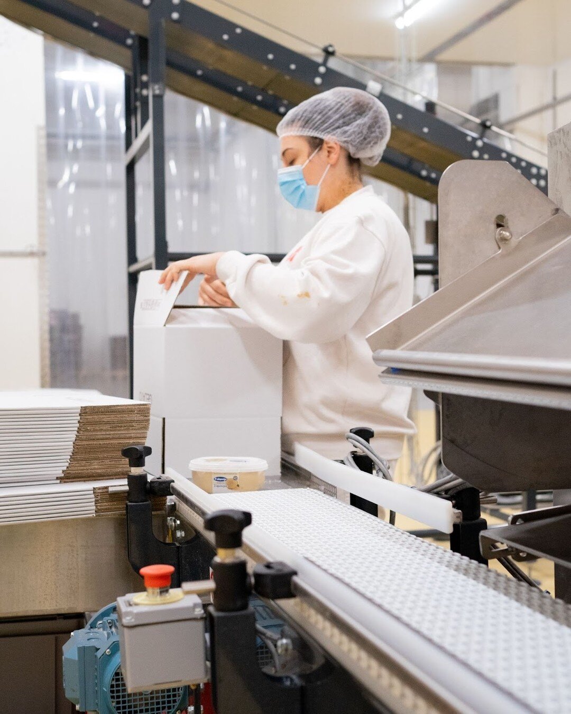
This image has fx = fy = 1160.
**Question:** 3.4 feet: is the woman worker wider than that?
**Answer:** nope

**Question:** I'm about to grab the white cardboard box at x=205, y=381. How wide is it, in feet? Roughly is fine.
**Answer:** 1

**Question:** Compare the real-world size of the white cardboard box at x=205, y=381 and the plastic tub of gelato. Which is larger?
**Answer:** white cardboard box

